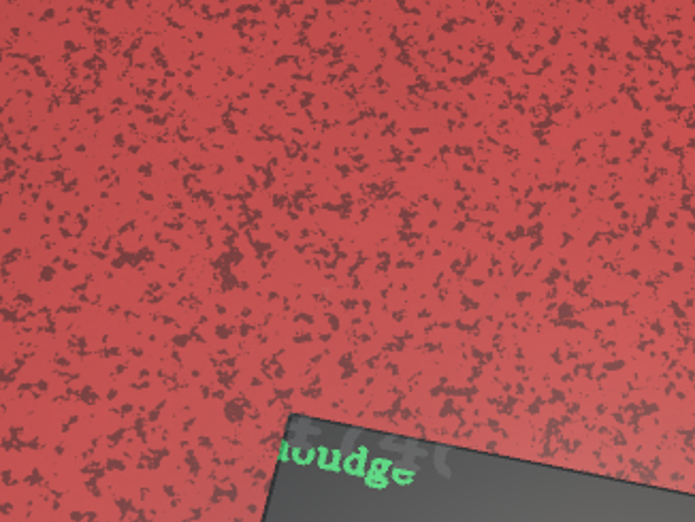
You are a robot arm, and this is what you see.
How far from the spot at pixel (73, 431) is the spot at pixel (94, 41) in cm? Answer in a sentence.
=> The 3D distance between the spot at pixel (94, 41) and the spot at pixel (73, 431) comes to 8.6 centimeters.
Distance from camera to the spot at pixel (94, 41): does it exceed 15 centimeters?
=> yes
What is the depth value of the spot at pixel (589, 120) in cm? Answer in a sentence.
=> From the lens, the spot at pixel (589, 120) is about 25.1 centimeters away.
Say the depth of the spot at pixel (73, 431). Use cm. Answer in a sentence.
=> The distance between the lens and the spot at pixel (73, 431) is 22.2 centimeters.
Please tell me the depth of the spot at pixel (514, 352) as seen from the camera. Use cm. Answer in a sentence.
=> Measured from the camera, the spot at pixel (514, 352) is 22.8 centimeters away.
